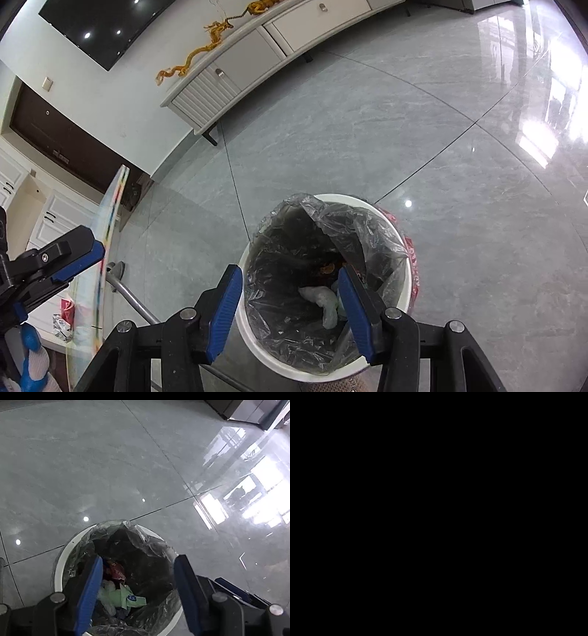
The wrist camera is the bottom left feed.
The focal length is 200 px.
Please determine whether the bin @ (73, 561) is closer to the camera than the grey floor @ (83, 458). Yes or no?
yes
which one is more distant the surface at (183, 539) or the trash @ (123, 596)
the surface at (183, 539)
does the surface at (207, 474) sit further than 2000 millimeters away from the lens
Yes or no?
no
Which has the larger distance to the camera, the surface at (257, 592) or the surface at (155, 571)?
the surface at (257, 592)
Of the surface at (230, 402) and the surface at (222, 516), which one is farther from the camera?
the surface at (230, 402)
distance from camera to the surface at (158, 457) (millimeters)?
943 millimeters
